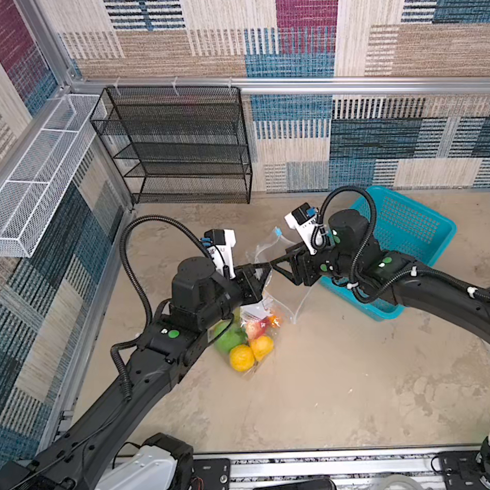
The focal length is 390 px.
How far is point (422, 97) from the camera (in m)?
1.028
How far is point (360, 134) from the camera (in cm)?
110.6
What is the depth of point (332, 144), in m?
1.135
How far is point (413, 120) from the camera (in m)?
1.081
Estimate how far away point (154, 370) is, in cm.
52.4
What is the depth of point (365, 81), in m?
0.967
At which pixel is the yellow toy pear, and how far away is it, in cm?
(242, 356), 85.2 cm
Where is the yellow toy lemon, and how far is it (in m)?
(262, 346), 0.877 m
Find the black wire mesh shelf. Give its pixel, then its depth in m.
(170, 144), 1.122 m
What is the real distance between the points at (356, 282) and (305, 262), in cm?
11.3
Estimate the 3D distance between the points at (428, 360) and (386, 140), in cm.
60.6
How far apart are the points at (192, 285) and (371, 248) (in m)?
0.300
